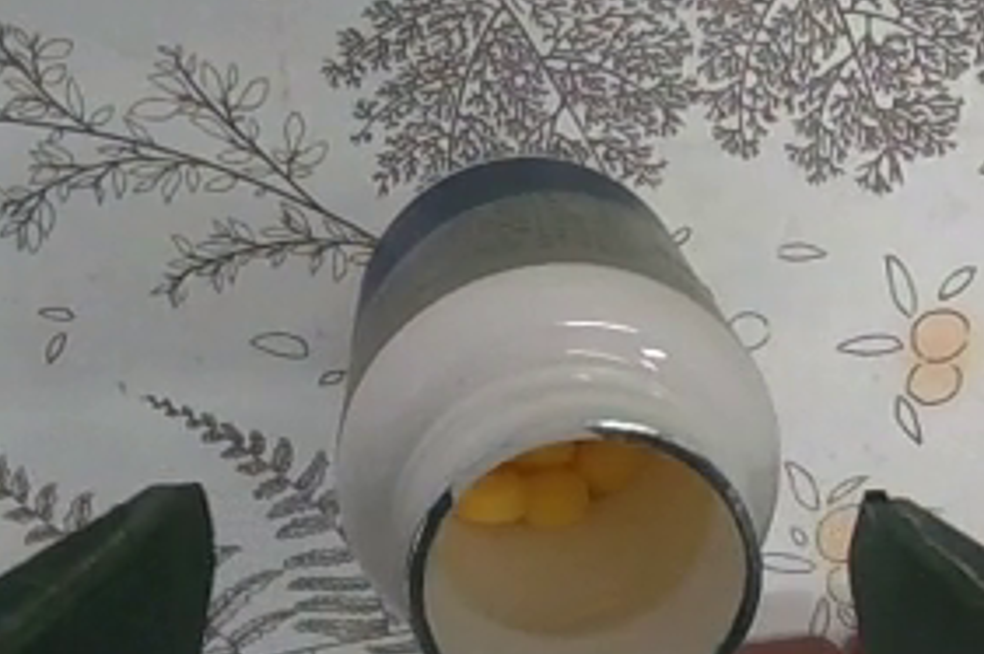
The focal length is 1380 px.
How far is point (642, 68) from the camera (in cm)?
20.2
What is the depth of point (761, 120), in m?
0.206
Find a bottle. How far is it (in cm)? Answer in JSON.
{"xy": [544, 603], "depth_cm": 14.2}
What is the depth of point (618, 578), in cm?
14.3
